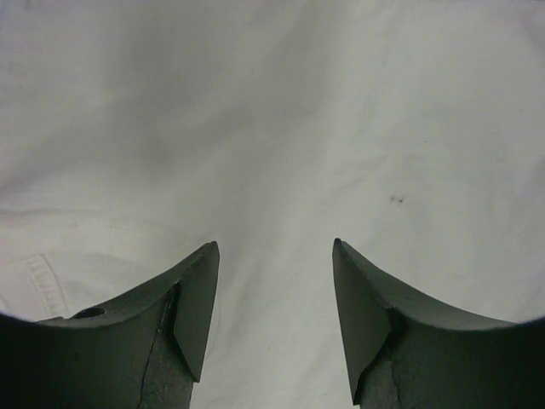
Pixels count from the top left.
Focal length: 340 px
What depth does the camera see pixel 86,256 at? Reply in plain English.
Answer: In this image, the depth of pixel 86,256 is roughly 19.3 cm.
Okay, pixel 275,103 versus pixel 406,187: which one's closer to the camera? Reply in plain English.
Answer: Between pixel 275,103 and pixel 406,187, the one closer to the camera is pixel 275,103.
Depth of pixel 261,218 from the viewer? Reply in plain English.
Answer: The depth of pixel 261,218 is 22.7 cm.
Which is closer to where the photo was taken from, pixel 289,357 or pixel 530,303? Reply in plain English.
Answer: Between pixel 289,357 and pixel 530,303, the one closer to the camera is pixel 289,357.
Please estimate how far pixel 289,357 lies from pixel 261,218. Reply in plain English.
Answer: The 3D distance between pixel 289,357 and pixel 261,218 comes to 15.5 cm.
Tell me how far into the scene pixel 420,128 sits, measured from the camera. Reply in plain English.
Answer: Along the camera's viewing axis, pixel 420,128 is 24.4 cm out.
